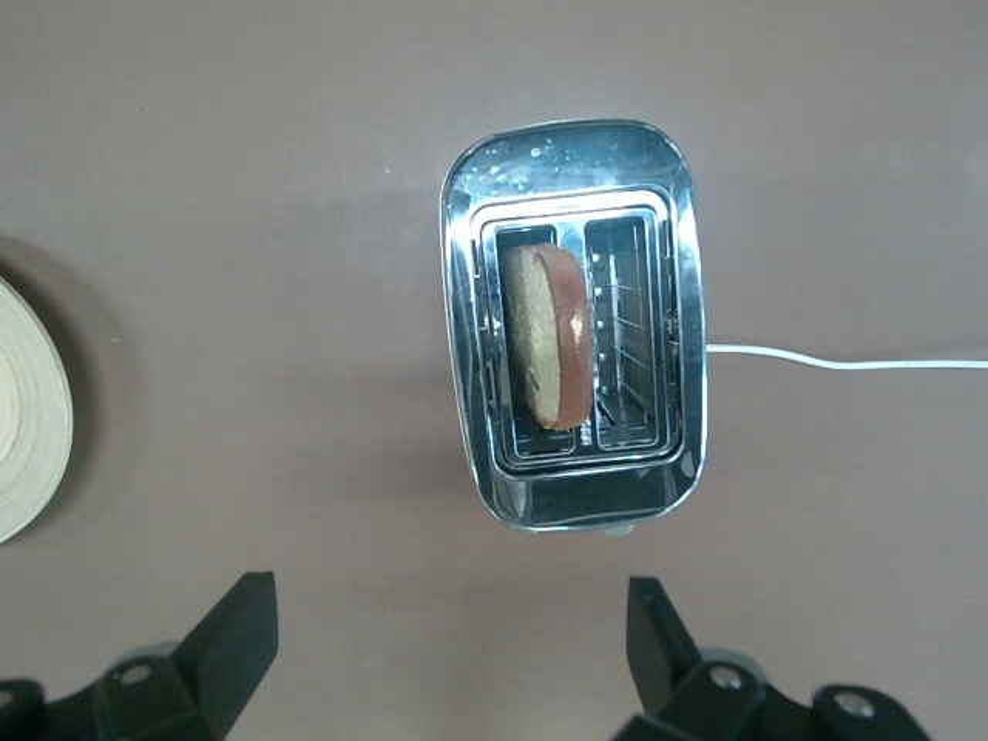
What is the length of the toaster at its widest or tallest, whichever is longer?
~0.247 m
the toaster how wide
~0.155 m
Distance of the toaster @ (595, 189) relative to the bread @ (544, 286)?
~0.073 m
